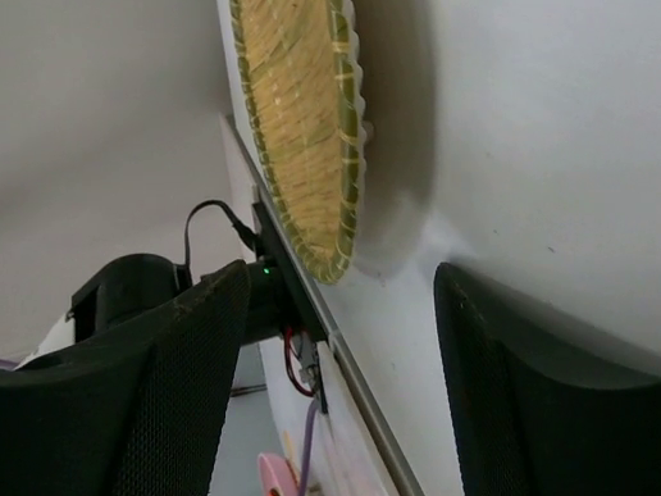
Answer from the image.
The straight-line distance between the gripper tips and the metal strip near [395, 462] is 13.2 centimeters.
